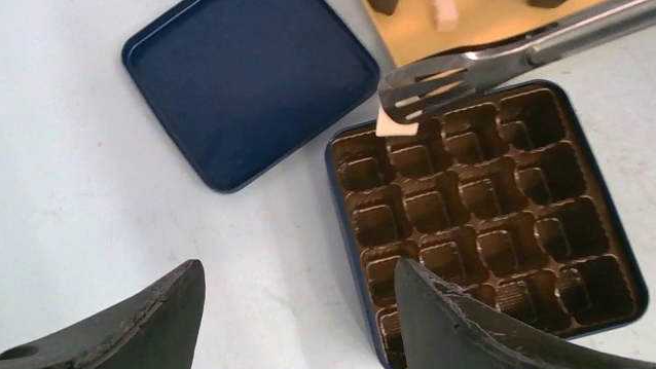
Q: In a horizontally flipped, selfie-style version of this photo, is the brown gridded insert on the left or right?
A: left
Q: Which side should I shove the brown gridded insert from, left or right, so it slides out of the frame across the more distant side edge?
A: right
